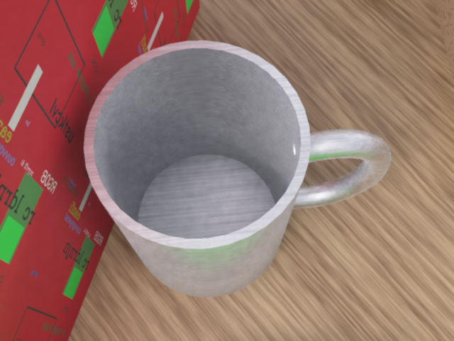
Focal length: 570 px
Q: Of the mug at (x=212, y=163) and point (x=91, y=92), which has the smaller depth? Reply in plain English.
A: Point (x=91, y=92) is closest.
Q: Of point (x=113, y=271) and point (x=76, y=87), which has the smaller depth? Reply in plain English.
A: Point (x=76, y=87) is closest.
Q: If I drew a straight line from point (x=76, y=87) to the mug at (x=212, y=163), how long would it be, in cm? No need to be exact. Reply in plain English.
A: The distance is about 11 cm.
